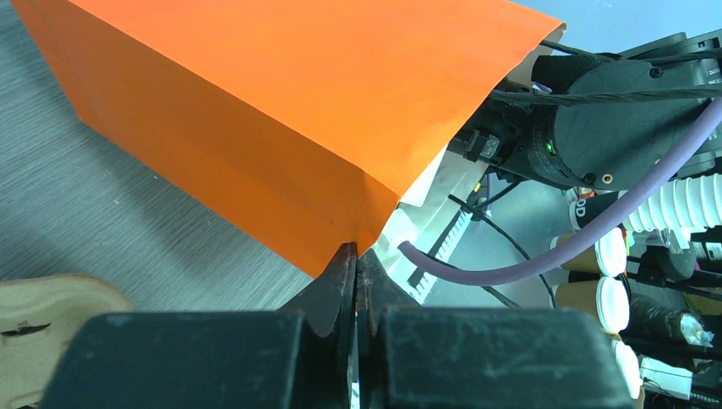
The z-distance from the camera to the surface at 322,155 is 125 mm.
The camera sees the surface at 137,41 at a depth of 147 mm.
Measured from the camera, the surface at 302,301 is 87 mm away.
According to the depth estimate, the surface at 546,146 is 175 mm from the camera.
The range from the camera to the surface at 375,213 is 129 mm.
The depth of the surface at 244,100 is 131 mm.
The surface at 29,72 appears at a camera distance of 263 mm.
